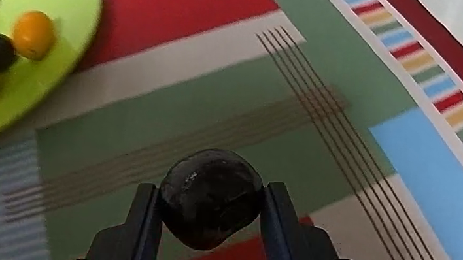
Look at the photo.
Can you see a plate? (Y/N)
Y
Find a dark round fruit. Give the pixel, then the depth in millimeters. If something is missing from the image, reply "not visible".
(210, 206), 105mm
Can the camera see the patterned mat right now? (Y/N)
Y
